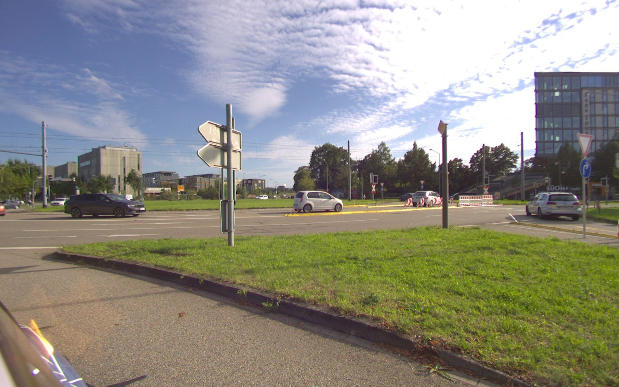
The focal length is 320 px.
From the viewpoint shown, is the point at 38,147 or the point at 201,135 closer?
the point at 201,135

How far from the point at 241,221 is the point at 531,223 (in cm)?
1389

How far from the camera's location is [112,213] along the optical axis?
1900 centimetres

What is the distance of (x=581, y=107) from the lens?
7480 cm

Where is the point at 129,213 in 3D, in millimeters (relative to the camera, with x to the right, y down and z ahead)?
(-10619, 1213, 19437)

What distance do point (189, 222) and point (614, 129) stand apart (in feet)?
322

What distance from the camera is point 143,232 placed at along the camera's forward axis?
12.4m

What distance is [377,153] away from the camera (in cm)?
7458

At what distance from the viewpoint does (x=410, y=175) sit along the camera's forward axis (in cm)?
6712

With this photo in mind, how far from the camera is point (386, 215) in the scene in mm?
19472

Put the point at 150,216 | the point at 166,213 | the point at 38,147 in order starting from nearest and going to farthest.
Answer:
the point at 150,216 → the point at 166,213 → the point at 38,147

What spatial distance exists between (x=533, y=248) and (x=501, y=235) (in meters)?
1.47

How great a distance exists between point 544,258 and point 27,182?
3784 inches

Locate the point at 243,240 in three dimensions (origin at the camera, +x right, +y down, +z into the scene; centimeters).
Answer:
(-166, 127, 877)

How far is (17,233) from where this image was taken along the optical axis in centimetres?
1265

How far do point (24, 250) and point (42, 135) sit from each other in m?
31.2

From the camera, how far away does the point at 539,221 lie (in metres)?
16.0

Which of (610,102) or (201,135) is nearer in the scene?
(201,135)

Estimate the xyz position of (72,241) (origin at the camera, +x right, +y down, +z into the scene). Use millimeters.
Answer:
(-7461, 1526, 10325)

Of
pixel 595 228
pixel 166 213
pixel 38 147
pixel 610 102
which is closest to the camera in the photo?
pixel 595 228

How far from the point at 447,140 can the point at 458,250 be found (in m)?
5.50

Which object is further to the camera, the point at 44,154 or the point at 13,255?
the point at 44,154

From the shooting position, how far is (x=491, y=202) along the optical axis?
34.9 metres
